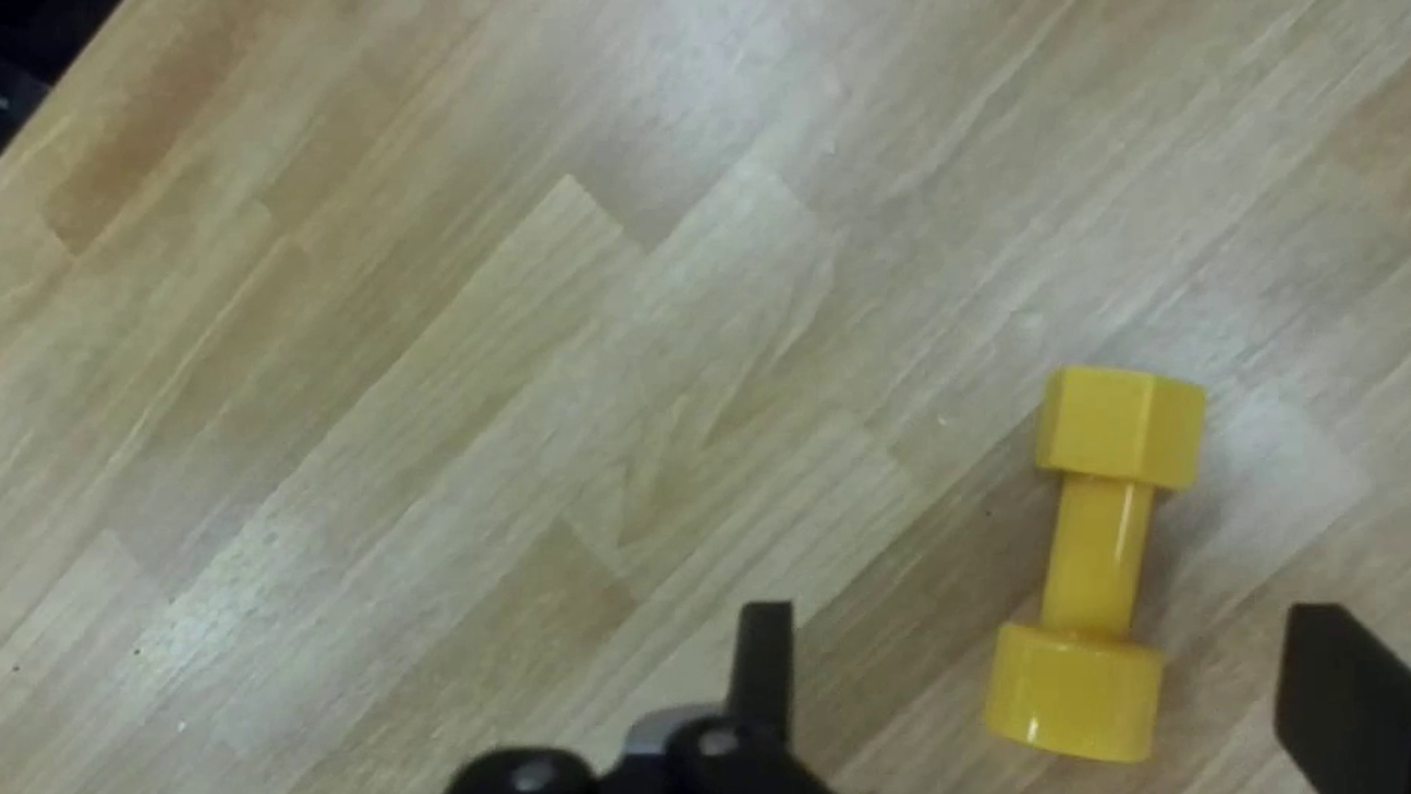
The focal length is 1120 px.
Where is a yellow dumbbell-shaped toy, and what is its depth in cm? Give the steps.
Pixel: (1073, 680)
Edges: (1063, 751), (1126, 373)
Apparent size = √((1126 − 1063)² + (751 − 373)²) = 383 px
Physical size ≈ 6.6 cm
Depth = focal length × physical size ÷ apparent size = 1120 × 6.6 ÷ 383 = 19.3 cm
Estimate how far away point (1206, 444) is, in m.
0.21
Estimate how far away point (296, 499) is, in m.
0.26
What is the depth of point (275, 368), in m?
0.26
